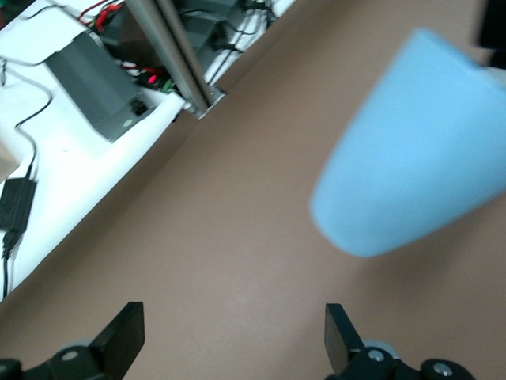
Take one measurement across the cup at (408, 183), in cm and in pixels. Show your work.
Real size ≈ 12.1 cm
Edge pixels: (359, 256), (486, 70)
Apparent size = √((486 − 359)² + (256 − 70)²) = 225 px
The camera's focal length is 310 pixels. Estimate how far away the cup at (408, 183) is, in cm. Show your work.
Depth = focal length × real size / apparent size = 310 × 12.1 / 225 = 16.7 cm
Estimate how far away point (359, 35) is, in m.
0.61
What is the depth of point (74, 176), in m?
0.62
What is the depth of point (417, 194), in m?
0.16
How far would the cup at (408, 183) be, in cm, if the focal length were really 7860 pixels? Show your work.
Depth = focal length × real size / apparent size = 7860 × 12.1 / 225 = 422.7 cm
